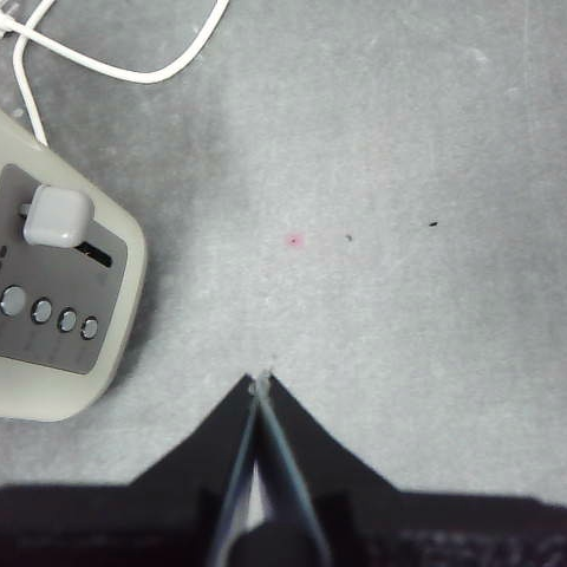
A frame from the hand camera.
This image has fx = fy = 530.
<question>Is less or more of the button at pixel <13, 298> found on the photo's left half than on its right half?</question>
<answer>More.</answer>
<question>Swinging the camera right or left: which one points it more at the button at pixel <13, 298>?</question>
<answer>Left.</answer>
